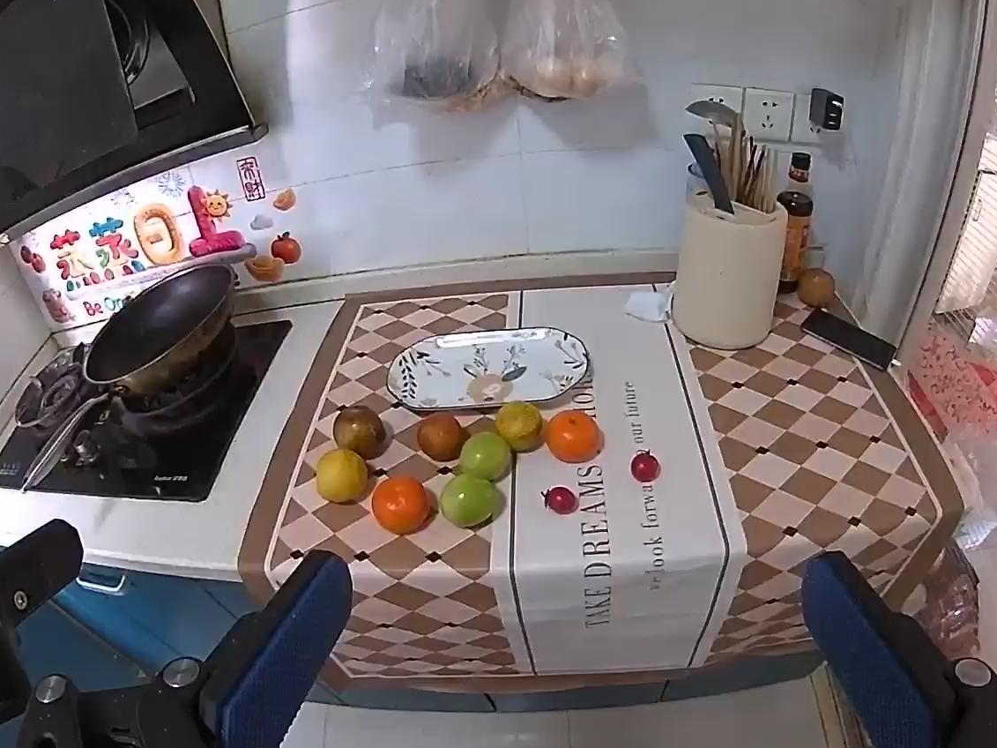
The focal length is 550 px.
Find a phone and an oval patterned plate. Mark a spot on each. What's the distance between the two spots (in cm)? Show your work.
Phone: pixel (822, 323), depth ≈ 81.1 cm
Oval patterned plate: pixel (454, 370), depth ≈ 75.5 cm
Offset across the image ≈ 57.5 cm
Depth offset = 81.1 − 75.5 = 5.6 cm
Distance = √(offset across the image² + depth offset²) = √(57.5² + 5.6²) = 57.8 cm
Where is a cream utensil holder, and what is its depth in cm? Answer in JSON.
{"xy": [728, 259], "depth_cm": 68.4}
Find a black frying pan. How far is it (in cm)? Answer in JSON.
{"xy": [150, 343], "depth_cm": 73.0}
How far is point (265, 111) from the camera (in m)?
0.678
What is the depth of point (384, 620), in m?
0.583
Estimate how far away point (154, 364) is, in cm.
57.9
